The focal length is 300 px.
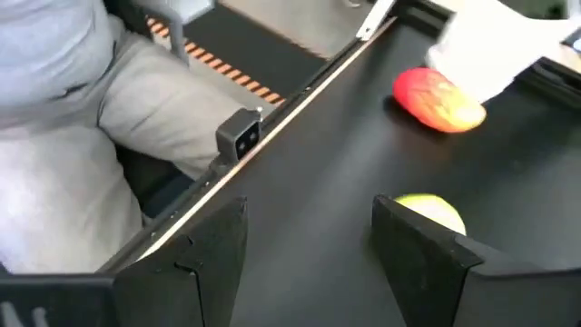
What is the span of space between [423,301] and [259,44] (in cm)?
180.8

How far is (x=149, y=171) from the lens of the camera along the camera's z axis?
21.06 inches

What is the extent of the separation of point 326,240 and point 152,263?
0.857 ft

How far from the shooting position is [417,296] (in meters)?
0.076

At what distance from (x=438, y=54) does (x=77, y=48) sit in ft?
1.742

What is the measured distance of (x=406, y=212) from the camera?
90 millimetres

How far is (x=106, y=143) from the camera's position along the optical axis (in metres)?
0.498

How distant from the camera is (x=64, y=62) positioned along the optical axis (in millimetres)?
413

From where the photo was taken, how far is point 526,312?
45 mm

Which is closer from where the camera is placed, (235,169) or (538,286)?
(538,286)

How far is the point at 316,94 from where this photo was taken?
40.9cm

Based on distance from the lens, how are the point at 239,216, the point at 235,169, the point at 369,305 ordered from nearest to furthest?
the point at 239,216, the point at 369,305, the point at 235,169

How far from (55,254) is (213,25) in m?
1.673

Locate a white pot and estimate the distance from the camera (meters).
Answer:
(499,45), 0.363 meters

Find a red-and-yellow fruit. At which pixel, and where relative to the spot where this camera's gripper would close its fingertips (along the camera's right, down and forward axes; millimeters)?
(438, 100), offset (177, -93, 260)

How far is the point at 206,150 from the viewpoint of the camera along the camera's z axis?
1.618 ft

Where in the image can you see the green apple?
(434, 212)

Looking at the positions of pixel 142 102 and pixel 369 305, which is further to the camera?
pixel 142 102

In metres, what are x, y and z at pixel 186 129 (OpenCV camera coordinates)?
(-0.171, -0.051, 0.490)

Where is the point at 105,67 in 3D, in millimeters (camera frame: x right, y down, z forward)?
(-300, -151, 479)
